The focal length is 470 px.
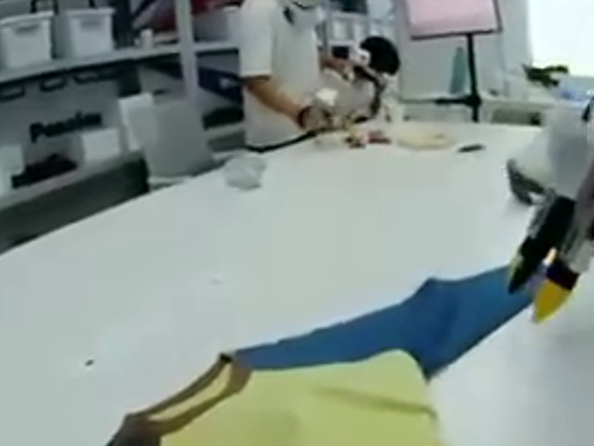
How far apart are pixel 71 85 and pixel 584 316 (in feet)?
9.898

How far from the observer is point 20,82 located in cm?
238.4

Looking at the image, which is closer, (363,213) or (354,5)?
(363,213)

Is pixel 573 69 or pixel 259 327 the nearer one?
pixel 259 327

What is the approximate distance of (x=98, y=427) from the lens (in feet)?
1.245

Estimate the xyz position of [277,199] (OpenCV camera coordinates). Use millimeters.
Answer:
(-44, -51, 1028)

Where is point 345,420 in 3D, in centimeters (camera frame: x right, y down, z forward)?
(3.5, 14.4, 31.8)

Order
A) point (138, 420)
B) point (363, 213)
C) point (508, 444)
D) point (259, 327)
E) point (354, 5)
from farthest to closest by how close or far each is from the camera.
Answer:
point (354, 5) → point (363, 213) → point (259, 327) → point (138, 420) → point (508, 444)

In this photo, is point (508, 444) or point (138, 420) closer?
point (508, 444)

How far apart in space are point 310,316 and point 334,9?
4.269 meters

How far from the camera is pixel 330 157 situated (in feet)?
4.661

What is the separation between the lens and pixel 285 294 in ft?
1.963

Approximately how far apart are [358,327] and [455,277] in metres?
0.175

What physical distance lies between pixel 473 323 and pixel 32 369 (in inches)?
20.26

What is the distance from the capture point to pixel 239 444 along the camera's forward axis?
0.330 meters

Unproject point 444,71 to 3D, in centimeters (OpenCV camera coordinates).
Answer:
(163.6, -171.9, 488.0)

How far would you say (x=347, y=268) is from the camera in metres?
0.659

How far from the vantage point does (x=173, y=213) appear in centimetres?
102.4

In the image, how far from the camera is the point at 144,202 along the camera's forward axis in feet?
3.834

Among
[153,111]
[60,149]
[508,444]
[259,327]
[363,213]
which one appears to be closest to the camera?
[508,444]

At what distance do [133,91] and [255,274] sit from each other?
281.8 centimetres

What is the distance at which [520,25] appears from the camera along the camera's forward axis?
477.0cm

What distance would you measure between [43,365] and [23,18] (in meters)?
1.970
